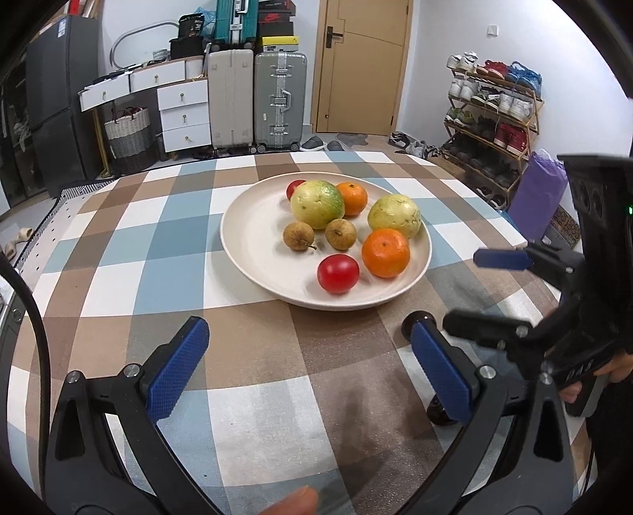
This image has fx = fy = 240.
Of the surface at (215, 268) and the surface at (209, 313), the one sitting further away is the surface at (215, 268).
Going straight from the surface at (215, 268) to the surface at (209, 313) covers 4.7 centimeters.
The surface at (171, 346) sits 8.0 centimeters from the camera.
